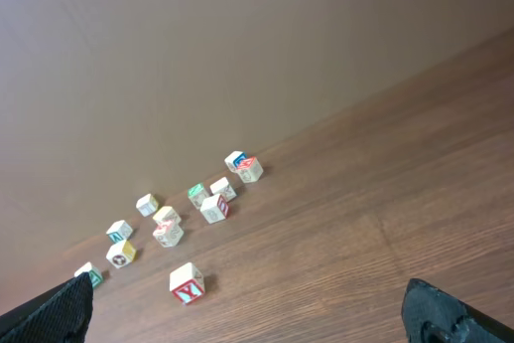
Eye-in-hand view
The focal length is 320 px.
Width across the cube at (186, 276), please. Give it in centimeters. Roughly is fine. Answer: 4 cm
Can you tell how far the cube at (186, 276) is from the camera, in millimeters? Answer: 373 mm
